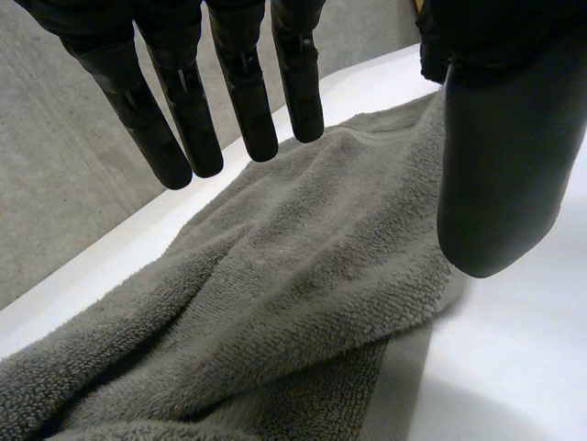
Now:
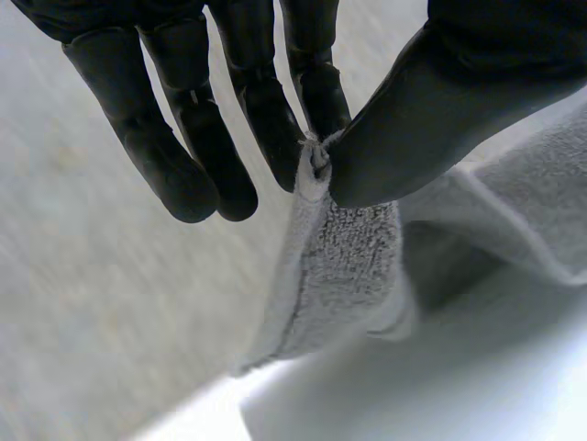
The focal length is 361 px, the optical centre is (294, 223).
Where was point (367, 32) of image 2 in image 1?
out of view
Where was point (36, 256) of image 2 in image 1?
out of view
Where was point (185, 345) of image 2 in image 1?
out of view
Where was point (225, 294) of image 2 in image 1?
[7, 208]
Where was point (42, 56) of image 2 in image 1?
out of view
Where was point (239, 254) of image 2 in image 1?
[18, 168]
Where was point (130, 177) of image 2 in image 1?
out of view
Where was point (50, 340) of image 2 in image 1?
out of view
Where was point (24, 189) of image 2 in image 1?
out of view
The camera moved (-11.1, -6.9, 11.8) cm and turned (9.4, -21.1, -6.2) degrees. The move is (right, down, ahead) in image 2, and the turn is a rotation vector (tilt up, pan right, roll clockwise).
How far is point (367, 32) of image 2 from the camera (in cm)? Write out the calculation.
Same point in image 1: out of view, so can't triangulate
Depth ~ 67.9 cm
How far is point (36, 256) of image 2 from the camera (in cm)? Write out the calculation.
Same point in image 1: out of view, so can't triangulate
Depth ~ 48.6 cm
